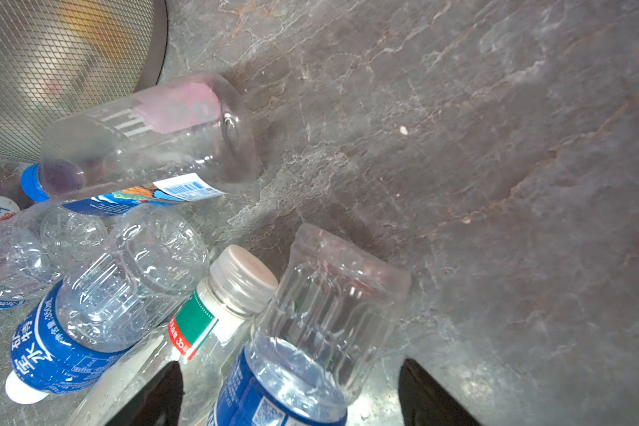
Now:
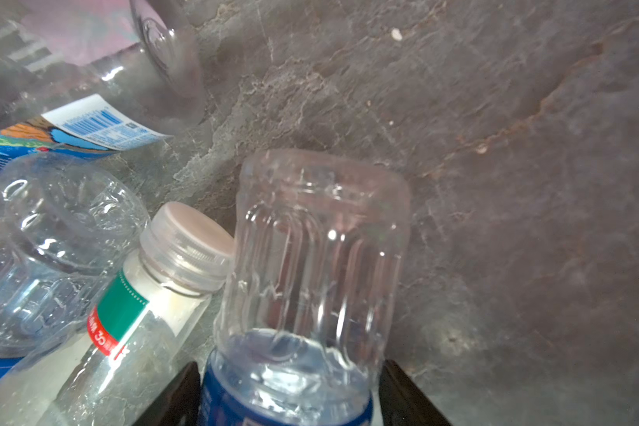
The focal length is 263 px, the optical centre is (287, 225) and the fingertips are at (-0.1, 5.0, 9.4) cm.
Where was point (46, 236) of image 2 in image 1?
[150, 266]
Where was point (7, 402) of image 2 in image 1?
[116, 385]
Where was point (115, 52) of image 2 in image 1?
[208, 145]
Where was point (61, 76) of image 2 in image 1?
[171, 159]
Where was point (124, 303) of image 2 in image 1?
[198, 317]
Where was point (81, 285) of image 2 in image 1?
[161, 302]
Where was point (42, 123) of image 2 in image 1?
[151, 187]
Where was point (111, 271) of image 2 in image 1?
[184, 293]
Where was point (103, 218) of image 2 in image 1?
[176, 251]
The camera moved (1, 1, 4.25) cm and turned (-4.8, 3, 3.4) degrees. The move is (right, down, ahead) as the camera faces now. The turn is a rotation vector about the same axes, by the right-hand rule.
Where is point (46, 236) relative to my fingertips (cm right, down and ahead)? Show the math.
In image 1: (150, 266)
Lens distortion: small
Without the rotation = (150, 266) rotated by (4.8, -3, -3.4) degrees = (136, 253)
Parallax in x = 136 - 46 = 90 px
Pixels from centre = 136 - 287 = -151 px
Depth = (focal length * move right - pixels from centre * move ahead) / parallax = (263 * 1 - (-151) * 4.25) / 90 = (263 - (-641.75)) / 90 = 904.75 / 90 = 10.1 cm
Right of the camera = (x - centre x) * depth / focal length = (46 - 287) * 10.1 / 263 = -9.3 cm
Down from the camera = (y - centre y) * depth / focal length = (236 - 225) * 10.1 / 263 = 0.4 cm
Offset = (right, down, depth) - fingertips = (-9.3, 0.4, 10.1) - (-0.1, 5.0, 9.4) = (-9.2, -4.6, 0.7) cm
Would the fingertips close on that exact spot? no
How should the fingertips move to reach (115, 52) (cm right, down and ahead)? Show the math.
In image 1: (208, 145)
Lens distortion: small
Without the rotation = (208, 145) rotated by (4.8, -3, -3.4) degrees = (185, 124)
Parallax in y = 124 - 52 = 72 px
Pixels from centre = 124 - 225 = -101 px
Depth = (focal length * move down - pixels from centre * move ahead) / parallax = (263 * 1 - (-101) * 4.25) / 72 = (263 - (-429.25)) / 72 = 692.25 / 72 = 9.6 cm
Right of the camera ≈ -6.3 cm
Down from the camera ≈ -5.9 cm
Offset = (right, down, depth) - fingertips = (-6.3, -5.9, 9.6) - (-0.1, 5.0, 9.4) = (-6.2, -10.9, 0.2) cm
Would the fingertips close on that exact spot? no
